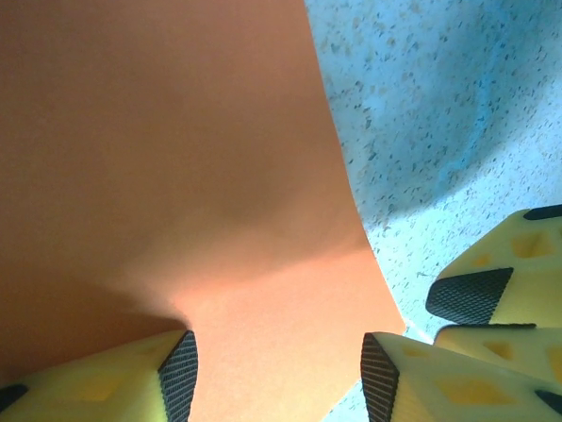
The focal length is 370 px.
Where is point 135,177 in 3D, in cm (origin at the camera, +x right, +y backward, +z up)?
(-2.6, -6.5, 0.6)

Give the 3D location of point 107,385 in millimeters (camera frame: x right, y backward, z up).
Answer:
(-31, -63, -31)

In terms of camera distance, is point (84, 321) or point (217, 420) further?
point (217, 420)

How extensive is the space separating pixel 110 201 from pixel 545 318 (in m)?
0.123

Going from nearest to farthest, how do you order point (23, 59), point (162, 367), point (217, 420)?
1. point (23, 59)
2. point (162, 367)
3. point (217, 420)

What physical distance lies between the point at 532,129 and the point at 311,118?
16.0cm

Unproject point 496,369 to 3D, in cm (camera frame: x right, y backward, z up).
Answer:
(4.0, -6.8, -2.9)

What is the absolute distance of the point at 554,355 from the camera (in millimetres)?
84

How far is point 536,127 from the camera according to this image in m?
0.190

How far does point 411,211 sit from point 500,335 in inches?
2.36

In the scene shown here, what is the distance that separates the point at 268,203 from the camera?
3.55 inches

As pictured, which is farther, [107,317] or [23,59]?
[107,317]

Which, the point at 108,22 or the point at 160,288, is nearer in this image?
the point at 108,22

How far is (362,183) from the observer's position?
11.2 cm

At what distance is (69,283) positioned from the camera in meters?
0.066

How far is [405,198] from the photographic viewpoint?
0.440 feet

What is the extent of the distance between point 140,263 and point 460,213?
6.06 inches

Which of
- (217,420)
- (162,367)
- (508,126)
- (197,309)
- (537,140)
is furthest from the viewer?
(537,140)

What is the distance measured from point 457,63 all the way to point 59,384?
5.22 inches

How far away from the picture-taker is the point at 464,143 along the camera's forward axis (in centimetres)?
14.5

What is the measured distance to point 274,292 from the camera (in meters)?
0.108

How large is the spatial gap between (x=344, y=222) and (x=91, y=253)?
7.3cm

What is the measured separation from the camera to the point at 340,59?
8.4 cm
